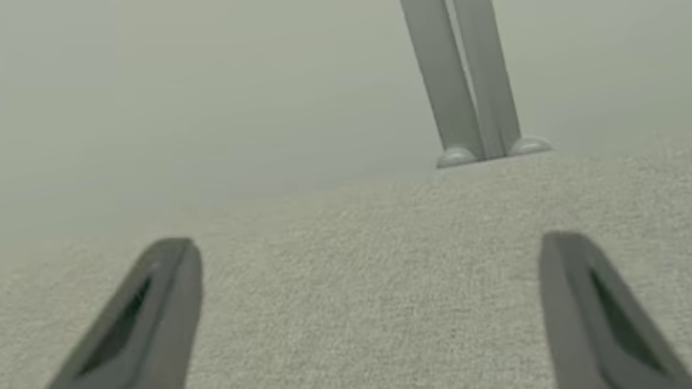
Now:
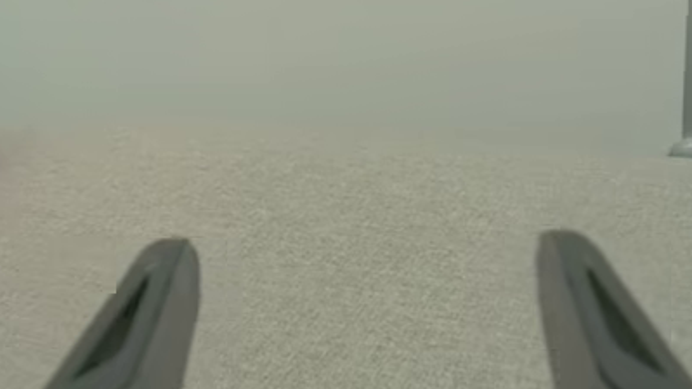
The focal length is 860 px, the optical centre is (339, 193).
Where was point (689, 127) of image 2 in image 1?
[446, 139]
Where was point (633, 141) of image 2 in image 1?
[403, 163]
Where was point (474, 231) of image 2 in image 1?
[223, 286]
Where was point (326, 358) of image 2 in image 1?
out of view
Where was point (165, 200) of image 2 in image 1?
out of view
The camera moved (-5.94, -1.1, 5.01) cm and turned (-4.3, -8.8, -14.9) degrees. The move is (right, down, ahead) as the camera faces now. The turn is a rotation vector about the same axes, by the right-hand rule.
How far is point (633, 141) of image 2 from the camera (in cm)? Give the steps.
In image 1: (403, 163)
Lens distortion: small
Without the rotation = (403, 163) rotated by (4.3, 8.8, 14.9) degrees = (552, 133)
Disparity in x = 552 − 633 = -81 px
Pixels from centre = 552 − 339 = 213 px
Depth = (focal length × move right − pixels from centre × move ahead) / disparity = (860 × (-5.94) − 213 × 5.01) / (-81) = (-5108.4 − 1067.13) / (-81) = -6175.53 / (-81) = 76.2 cm
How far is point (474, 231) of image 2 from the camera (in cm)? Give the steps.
In image 1: (223, 286)
Lens distortion: small
Without the rotation = (223, 286) rotated by (4.3, 8.8, 14.9) degrees = (343, 206)
Disparity in x = 343 − 474 = -131 px
Pixels from centre = 343 − 339 = 4 px
Depth = (focal length × move right − pixels from centre × move ahead) / disparity = (860 × (-5.94) − 4 × 5.01) / (-131) = (-5108.4 − 20.04) / (-131) = -5128.44 / (-131) = 39.1 cm
